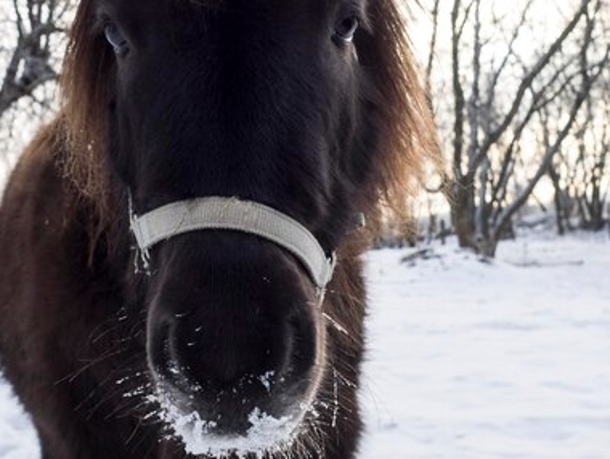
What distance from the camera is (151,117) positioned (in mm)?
1436

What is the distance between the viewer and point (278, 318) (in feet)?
3.86

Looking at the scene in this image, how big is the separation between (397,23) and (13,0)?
35.2ft

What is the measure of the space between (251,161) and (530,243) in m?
38.1

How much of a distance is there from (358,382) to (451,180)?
0.81m

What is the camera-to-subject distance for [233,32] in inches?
55.0

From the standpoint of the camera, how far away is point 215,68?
1.38 metres

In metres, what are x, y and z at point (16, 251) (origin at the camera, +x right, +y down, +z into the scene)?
(-1.07, 0.08, 2.60)

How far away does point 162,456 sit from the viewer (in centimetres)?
192

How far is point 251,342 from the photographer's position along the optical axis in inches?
45.2

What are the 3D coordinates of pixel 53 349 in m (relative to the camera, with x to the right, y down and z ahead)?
(-0.72, 0.34, 2.02)

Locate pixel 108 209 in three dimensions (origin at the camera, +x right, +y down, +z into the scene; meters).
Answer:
(-0.54, -0.06, 1.92)

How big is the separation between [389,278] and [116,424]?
14449mm

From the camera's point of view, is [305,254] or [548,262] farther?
[548,262]

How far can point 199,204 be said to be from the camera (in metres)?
1.29

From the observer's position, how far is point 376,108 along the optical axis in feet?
6.27

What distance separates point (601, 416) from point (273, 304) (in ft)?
14.0

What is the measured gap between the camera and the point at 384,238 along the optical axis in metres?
2.76

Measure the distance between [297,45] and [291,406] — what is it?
0.73 metres

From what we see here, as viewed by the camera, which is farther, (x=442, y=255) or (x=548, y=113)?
(x=548, y=113)

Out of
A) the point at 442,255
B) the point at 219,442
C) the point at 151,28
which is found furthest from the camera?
the point at 442,255

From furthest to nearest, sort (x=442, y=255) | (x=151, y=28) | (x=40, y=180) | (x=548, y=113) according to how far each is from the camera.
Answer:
1. (x=548, y=113)
2. (x=442, y=255)
3. (x=40, y=180)
4. (x=151, y=28)

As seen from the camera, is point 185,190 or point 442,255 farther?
point 442,255
